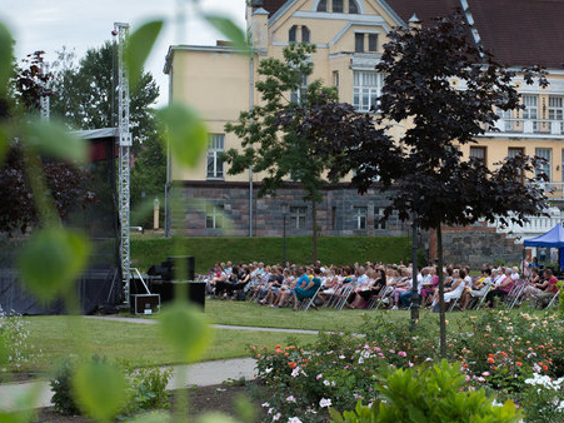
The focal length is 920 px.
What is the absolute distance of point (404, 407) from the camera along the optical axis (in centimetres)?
394

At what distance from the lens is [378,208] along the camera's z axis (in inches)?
1642

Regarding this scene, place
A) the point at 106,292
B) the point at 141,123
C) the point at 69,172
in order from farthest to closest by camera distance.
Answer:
the point at 141,123 > the point at 106,292 > the point at 69,172

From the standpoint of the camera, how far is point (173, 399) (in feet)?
32.2

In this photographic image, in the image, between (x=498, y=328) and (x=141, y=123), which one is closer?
(x=498, y=328)

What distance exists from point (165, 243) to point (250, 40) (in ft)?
119

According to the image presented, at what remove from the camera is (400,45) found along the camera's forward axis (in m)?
11.5

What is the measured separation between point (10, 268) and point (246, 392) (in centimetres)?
1371

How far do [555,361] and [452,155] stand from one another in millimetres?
2822

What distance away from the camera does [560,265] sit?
28.9 meters

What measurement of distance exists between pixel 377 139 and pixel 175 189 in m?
10.1

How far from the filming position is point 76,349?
4.18ft

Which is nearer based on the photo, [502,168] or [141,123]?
[502,168]

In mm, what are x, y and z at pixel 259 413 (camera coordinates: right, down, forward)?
(-203, 1906, 8863)

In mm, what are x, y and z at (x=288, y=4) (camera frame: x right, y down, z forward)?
(296, -9145, 41057)

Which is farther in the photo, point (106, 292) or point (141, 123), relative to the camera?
point (141, 123)

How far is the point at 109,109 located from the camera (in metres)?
71.3

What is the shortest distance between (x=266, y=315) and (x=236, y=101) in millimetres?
21367

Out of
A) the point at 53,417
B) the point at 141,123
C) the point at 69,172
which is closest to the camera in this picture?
the point at 53,417

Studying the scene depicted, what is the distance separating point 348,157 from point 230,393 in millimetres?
3254

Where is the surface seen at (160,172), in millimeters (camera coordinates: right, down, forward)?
(-6301, -2087, 50047)

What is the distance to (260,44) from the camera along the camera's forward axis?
4027 centimetres

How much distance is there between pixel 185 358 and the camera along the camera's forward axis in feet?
3.83
